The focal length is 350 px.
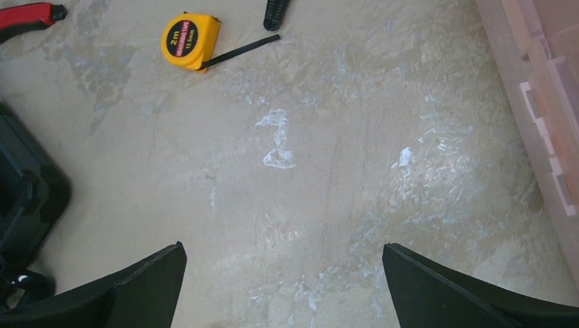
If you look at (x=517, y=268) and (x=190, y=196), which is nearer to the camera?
(x=517, y=268)

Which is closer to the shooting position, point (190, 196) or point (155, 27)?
point (190, 196)

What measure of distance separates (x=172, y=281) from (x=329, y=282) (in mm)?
200

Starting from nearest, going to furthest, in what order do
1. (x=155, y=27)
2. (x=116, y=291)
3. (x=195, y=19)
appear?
(x=116, y=291)
(x=195, y=19)
(x=155, y=27)

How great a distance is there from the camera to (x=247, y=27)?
35.3cm

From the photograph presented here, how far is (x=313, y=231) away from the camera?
311 mm

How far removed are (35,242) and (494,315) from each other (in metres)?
0.497

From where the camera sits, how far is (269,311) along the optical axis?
31.9 cm

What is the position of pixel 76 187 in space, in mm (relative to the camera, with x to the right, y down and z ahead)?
(-260, 28, 420)

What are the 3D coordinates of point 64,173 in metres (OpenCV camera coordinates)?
(-0.282, 0.012, 0.429)

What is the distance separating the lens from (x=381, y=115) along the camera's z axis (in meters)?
0.298

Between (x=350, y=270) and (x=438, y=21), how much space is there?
0.731 ft

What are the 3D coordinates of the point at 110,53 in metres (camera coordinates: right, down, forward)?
(-0.218, -0.135, 0.418)

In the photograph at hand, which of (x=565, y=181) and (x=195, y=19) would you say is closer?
(x=565, y=181)

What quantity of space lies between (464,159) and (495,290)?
20.7 cm

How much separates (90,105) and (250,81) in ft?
0.721

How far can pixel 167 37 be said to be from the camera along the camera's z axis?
362 millimetres

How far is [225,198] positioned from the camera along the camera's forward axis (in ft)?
1.133

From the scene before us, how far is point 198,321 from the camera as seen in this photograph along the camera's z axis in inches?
13.55

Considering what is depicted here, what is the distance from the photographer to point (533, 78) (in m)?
0.166

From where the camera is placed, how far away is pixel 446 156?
0.910 ft

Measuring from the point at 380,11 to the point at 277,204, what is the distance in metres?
0.197

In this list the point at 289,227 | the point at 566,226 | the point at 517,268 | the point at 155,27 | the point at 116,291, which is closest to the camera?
the point at 116,291
